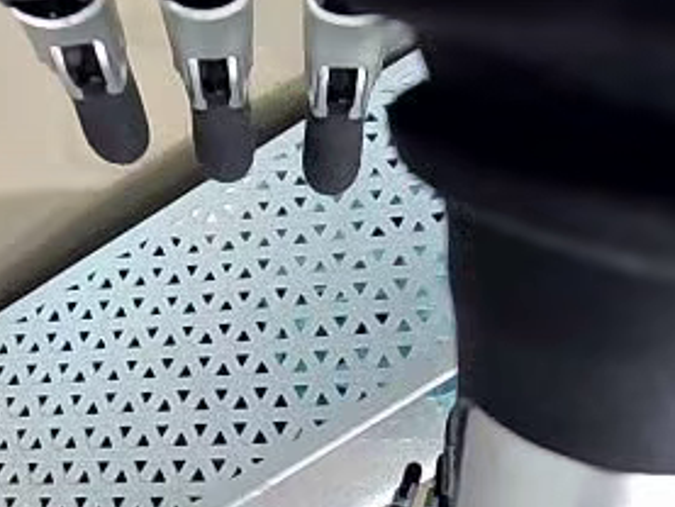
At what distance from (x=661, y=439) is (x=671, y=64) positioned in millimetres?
37

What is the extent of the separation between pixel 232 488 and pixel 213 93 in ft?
0.514

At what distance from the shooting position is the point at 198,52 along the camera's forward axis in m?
0.142

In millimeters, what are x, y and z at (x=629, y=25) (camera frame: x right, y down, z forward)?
(15, -11, 39)

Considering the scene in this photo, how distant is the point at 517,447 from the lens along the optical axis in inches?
2.81

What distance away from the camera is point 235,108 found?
0.545 feet

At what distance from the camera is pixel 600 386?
6.2 centimetres

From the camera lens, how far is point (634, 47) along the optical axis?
0.131 ft

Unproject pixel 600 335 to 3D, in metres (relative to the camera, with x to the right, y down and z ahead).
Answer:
(0.021, 0.007, 0.059)

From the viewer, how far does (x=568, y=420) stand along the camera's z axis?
0.066 meters

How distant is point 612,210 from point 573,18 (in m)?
0.014

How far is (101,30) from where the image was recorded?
5.24 inches

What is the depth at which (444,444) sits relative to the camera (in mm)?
470

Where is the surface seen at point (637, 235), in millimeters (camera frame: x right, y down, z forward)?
(20, -1, 50)

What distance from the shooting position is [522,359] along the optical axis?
2.55 inches
